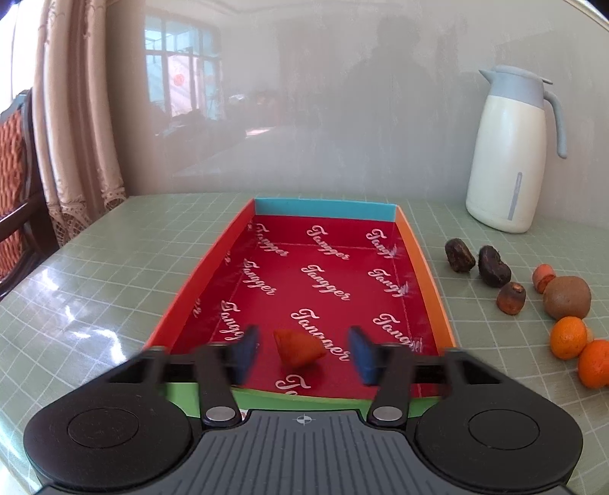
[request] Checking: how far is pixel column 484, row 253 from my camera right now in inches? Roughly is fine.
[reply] 10 inches
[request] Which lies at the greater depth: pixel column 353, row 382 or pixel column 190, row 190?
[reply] pixel column 190, row 190
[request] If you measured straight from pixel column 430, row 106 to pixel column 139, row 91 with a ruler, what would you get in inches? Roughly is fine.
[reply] 23 inches
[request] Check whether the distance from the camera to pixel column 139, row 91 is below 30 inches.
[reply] yes
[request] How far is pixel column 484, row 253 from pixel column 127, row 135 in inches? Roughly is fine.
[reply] 28 inches
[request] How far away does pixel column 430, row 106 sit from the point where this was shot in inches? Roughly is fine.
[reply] 16 inches
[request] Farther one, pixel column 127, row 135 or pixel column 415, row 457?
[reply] pixel column 127, row 135
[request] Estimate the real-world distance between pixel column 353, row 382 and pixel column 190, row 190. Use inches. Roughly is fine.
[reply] 21 inches
